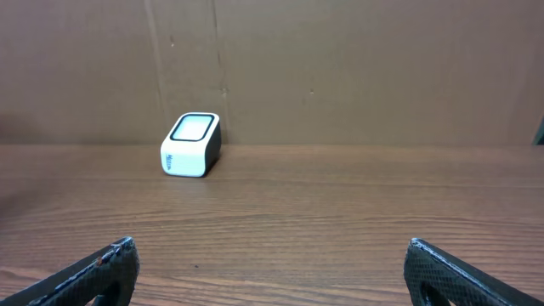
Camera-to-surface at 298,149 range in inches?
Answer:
24.3 inches
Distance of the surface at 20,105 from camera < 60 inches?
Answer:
Yes
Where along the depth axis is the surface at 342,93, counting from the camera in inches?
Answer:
23.2 inches
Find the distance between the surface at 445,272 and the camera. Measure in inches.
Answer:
2.9 inches
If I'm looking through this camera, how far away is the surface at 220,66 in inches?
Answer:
23.3 inches
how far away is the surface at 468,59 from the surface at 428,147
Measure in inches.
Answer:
7.4 inches
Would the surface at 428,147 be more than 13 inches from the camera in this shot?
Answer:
Yes
